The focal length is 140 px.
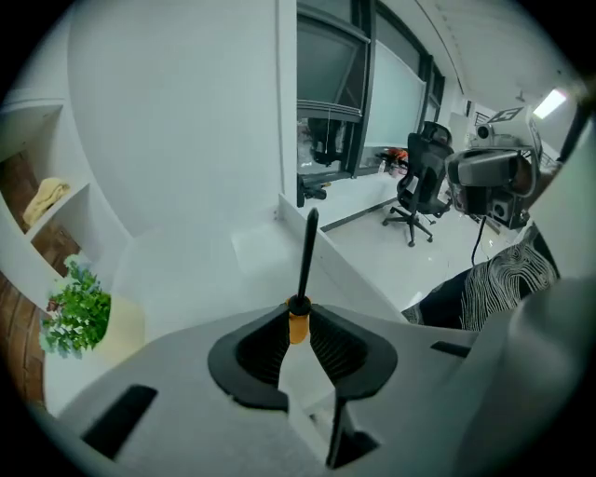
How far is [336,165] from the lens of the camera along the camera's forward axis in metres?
1.45

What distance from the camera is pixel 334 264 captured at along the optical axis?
13.98 inches

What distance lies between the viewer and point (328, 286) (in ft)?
1.24

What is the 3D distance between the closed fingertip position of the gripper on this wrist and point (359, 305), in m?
0.28

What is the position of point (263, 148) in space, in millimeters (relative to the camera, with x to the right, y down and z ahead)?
(-180, -466, 665)

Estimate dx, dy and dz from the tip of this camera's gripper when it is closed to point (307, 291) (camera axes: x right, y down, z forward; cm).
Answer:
(2.1, 9.5, 25.7)

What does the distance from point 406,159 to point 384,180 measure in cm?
85.0

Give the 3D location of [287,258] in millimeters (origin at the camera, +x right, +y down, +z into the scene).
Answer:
(-31, 70, 442)

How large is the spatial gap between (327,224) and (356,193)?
17.15 inches

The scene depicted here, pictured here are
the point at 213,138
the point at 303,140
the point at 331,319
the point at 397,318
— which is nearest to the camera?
the point at 331,319

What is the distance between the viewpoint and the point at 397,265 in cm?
116.6

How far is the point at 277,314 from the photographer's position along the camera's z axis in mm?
86

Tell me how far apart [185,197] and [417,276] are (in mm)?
1881

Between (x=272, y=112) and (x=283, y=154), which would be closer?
(x=272, y=112)

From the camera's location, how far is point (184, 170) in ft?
1.72

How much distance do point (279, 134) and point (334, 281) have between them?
757mm

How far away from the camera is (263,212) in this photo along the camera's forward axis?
520mm

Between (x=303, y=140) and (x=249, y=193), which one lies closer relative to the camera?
(x=249, y=193)

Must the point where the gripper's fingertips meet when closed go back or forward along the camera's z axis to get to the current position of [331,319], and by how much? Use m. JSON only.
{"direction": "back", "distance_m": 0.032}

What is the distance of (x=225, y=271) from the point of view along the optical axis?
265 mm

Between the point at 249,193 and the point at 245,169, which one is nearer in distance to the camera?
the point at 245,169

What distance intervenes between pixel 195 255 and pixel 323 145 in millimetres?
1393

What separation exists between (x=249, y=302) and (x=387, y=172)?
2.38 meters

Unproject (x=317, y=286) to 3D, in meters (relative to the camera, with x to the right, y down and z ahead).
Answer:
(0.056, 0.139, 0.378)

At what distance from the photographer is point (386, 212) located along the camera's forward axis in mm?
1724

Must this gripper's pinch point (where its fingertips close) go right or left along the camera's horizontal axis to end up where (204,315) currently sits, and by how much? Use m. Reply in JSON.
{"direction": "left", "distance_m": 0.168}

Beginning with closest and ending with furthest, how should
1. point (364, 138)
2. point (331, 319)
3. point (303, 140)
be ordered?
point (331, 319)
point (303, 140)
point (364, 138)
